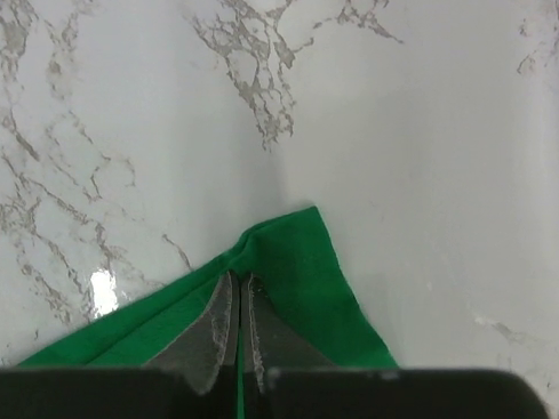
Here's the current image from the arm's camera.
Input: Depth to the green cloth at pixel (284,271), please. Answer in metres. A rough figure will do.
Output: approximately 0.15 m
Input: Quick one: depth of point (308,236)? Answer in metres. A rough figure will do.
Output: approximately 0.15 m
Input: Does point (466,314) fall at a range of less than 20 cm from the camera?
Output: yep
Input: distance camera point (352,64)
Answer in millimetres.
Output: approximately 152 mm
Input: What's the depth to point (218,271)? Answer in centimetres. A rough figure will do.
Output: approximately 15 cm
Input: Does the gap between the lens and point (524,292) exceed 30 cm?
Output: nope
